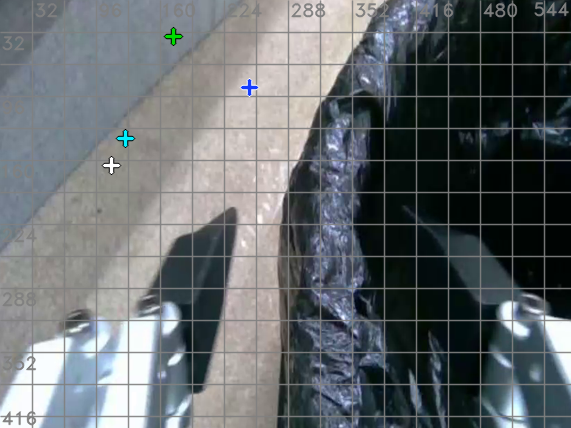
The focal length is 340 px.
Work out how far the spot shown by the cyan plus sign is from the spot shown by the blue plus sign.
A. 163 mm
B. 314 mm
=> A
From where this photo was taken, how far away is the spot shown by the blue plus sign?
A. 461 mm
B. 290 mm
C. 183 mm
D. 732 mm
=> A
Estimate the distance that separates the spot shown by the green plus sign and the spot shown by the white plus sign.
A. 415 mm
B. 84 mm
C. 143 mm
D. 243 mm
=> C
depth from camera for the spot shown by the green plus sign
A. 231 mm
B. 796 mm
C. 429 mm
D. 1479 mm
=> C
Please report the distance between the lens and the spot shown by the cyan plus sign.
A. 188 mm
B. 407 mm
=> B
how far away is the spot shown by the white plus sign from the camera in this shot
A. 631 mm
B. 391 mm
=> B
